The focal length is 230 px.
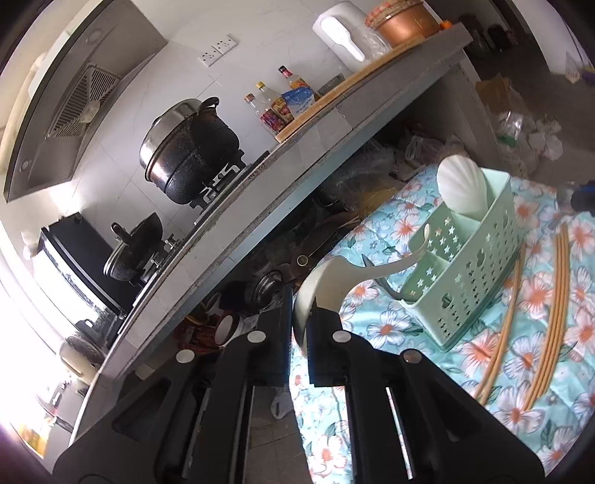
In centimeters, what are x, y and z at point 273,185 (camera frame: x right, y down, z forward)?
(-4.7, -9.4, 41.1)

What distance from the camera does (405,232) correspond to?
399 mm

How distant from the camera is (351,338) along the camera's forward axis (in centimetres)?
7.7

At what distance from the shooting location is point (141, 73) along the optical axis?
2.181 ft

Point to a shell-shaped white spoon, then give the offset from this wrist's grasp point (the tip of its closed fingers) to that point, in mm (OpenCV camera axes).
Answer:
(463, 186), offset (183, -90, 70)

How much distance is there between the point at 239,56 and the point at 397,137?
0.761 m

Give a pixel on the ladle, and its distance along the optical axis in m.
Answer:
(327, 287), 0.118 m

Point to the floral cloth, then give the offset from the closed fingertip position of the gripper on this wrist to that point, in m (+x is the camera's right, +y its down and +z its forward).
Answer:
(391, 328), offset (0.136, 0.099, 0.166)

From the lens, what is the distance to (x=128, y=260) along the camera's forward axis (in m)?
0.580

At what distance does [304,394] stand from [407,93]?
26.26 inches

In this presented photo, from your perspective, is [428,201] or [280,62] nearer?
[428,201]

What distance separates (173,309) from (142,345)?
20.4cm

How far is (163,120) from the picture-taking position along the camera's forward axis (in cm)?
45.1

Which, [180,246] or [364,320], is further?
[180,246]

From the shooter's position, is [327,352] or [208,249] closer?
[327,352]

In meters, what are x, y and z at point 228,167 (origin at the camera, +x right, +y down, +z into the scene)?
(-0.216, -0.212, 0.653)

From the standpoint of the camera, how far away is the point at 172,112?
460 millimetres

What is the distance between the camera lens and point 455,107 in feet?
1.569

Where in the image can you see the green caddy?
(465, 283)

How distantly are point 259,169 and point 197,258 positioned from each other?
21.5 cm

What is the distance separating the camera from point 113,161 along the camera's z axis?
30.96 inches
